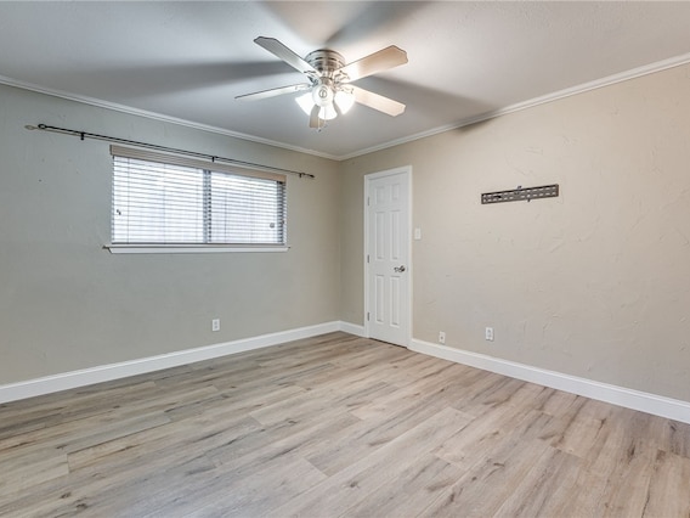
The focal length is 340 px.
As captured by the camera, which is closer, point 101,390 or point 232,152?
point 101,390

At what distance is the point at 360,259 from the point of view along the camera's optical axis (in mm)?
4684

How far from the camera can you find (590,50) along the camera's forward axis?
223cm

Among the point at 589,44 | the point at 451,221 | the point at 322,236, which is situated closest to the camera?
the point at 589,44

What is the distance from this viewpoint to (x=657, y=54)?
2.29m

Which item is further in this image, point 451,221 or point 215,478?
point 451,221

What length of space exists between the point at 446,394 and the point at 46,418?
294 cm

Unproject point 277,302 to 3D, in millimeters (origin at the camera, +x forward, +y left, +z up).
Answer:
(4255, 839, -536)

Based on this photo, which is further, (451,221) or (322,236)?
(322,236)

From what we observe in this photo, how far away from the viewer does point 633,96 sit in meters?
2.54

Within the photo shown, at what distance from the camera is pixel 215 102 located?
299 centimetres

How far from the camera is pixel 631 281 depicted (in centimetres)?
257

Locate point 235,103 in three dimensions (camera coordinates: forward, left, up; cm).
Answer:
(302, 97, 137)

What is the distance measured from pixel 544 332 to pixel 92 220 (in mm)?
4045

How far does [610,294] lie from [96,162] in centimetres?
436

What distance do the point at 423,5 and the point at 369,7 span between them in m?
0.28

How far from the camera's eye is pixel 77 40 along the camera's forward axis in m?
2.07

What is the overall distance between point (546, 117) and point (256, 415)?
3.34 metres

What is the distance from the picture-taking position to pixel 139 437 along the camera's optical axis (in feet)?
7.04

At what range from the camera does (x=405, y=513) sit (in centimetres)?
155

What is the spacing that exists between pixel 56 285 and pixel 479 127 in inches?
159

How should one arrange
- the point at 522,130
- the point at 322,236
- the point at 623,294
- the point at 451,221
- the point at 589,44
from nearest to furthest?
the point at 589,44
the point at 623,294
the point at 522,130
the point at 451,221
the point at 322,236

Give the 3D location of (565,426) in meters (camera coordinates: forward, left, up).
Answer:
(2.32, -1.47, -1.12)
